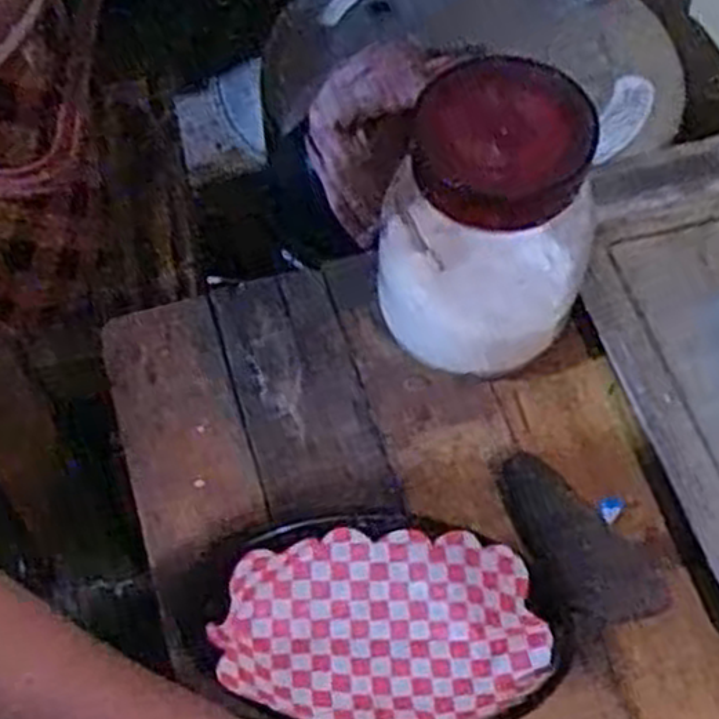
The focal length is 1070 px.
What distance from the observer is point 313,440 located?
0.741 m

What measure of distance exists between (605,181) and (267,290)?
258 millimetres

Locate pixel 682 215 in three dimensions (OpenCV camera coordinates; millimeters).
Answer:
(238, -106, 822)

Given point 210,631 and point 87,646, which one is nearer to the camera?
point 87,646

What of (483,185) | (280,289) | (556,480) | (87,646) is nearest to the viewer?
(87,646)

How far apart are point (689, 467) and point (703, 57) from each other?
546 millimetres

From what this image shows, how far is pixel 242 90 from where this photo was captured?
147.2 centimetres

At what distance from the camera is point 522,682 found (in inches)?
25.00

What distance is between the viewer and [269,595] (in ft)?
2.148

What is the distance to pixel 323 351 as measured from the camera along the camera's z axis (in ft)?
2.535

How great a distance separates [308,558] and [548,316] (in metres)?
0.213

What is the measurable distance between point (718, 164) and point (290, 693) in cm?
50.4

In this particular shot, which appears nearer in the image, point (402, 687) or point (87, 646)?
point (87, 646)

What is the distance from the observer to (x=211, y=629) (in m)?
0.636

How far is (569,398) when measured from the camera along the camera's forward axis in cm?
74.5

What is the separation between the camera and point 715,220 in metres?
0.826

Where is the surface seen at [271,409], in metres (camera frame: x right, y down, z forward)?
(-0.062, 0.035, 0.747)

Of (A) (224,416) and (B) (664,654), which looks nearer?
(B) (664,654)

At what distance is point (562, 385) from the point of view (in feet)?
2.471

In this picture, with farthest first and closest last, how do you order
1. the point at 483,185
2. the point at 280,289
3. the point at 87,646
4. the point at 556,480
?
the point at 280,289
the point at 556,480
the point at 483,185
the point at 87,646

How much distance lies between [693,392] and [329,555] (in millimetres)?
268

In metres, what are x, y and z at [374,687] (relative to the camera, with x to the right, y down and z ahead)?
(0.009, 0.197, 0.639)

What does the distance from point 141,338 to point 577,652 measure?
36.0 centimetres
